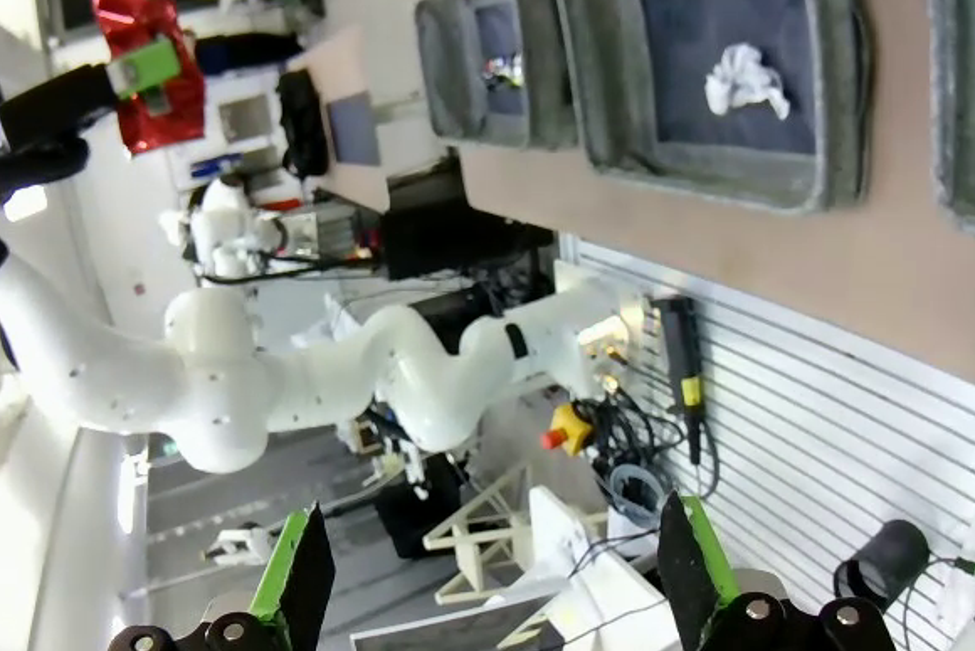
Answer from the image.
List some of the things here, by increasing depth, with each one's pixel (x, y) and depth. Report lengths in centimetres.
1. crumpled white paper: [740, 79]; 42.3 cm
2. black cylindrical cup: [891, 561]; 51.5 cm

